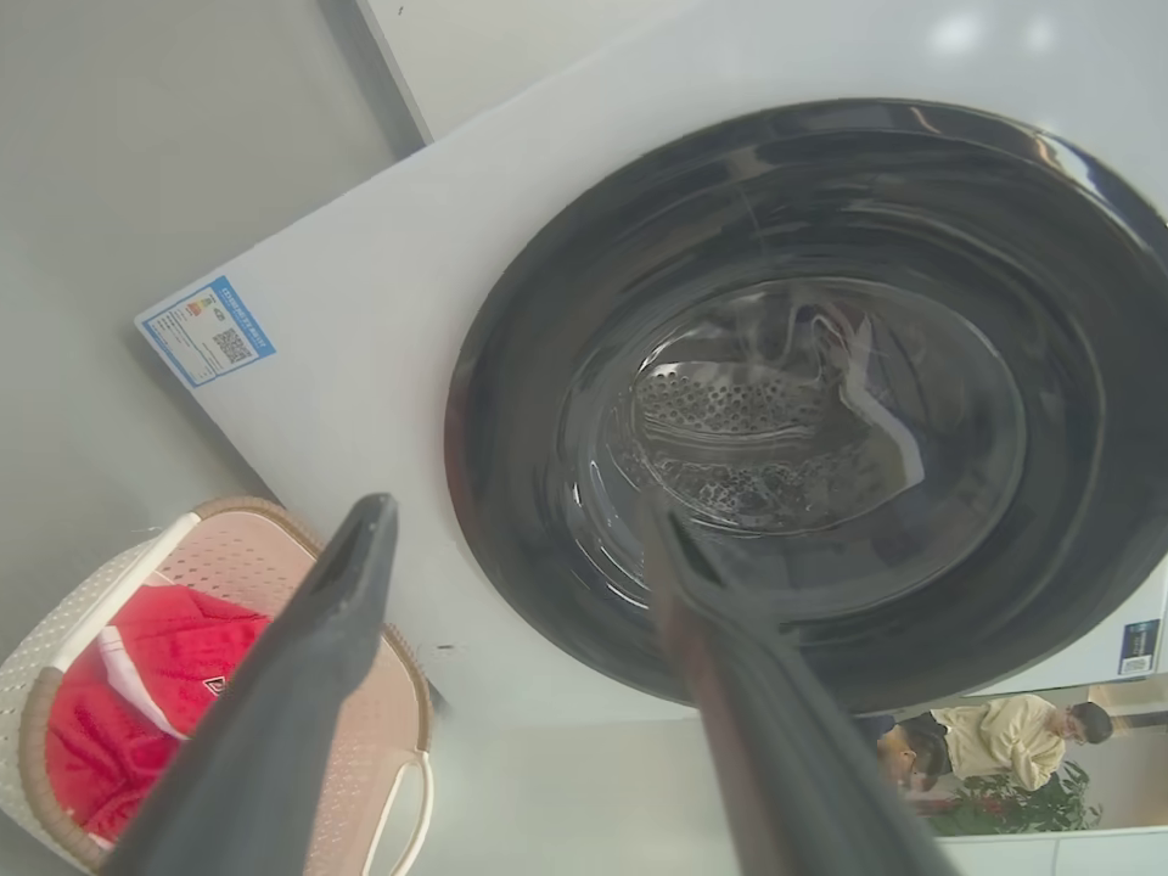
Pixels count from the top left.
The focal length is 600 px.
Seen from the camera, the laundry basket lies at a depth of 46.0 cm.
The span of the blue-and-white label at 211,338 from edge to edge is 6.4 cm.
